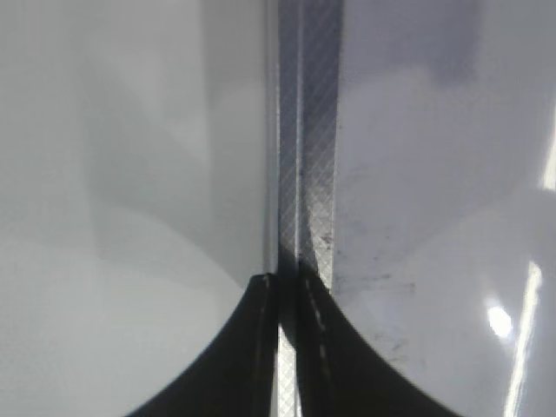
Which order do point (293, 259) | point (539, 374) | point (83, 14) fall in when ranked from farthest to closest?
point (539, 374), point (293, 259), point (83, 14)

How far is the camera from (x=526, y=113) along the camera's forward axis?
117 millimetres

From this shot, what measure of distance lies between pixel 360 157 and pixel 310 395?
0.060 m

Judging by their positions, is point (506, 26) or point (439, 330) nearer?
point (506, 26)

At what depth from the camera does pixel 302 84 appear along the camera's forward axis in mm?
107

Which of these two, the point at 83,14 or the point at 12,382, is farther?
the point at 12,382

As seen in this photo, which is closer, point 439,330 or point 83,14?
point 83,14

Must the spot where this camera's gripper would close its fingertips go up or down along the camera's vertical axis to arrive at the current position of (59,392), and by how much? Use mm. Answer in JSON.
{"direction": "down", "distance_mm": 28}

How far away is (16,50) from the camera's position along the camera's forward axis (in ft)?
0.326

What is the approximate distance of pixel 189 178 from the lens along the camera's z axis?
114 mm

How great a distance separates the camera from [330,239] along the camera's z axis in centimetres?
12.0

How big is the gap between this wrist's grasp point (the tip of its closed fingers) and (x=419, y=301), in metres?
0.043

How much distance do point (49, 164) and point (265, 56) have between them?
0.060 metres

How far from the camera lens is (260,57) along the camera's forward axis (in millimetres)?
107

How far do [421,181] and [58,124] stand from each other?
96 millimetres

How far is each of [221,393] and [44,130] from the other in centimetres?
7.8

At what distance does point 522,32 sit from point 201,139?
0.285ft

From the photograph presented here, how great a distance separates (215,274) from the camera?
12.4 cm

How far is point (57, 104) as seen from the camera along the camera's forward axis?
0.104 m

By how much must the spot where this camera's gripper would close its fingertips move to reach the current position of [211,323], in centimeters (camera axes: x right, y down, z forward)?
(-2.2, 0.7, 0.9)

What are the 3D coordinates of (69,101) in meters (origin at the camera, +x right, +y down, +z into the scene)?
(-0.051, -0.023, 0.104)

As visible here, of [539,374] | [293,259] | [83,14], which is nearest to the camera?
[83,14]

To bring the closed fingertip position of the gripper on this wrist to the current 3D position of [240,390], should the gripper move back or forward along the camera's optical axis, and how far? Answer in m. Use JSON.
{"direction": "back", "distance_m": 0.053}

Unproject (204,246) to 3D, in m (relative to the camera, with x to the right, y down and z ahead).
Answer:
(-0.021, 0.015, 0.121)

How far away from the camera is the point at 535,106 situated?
0.385ft

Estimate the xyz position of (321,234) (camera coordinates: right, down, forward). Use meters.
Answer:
(0.012, 0.011, 0.119)

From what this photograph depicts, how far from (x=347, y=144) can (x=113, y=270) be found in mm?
73
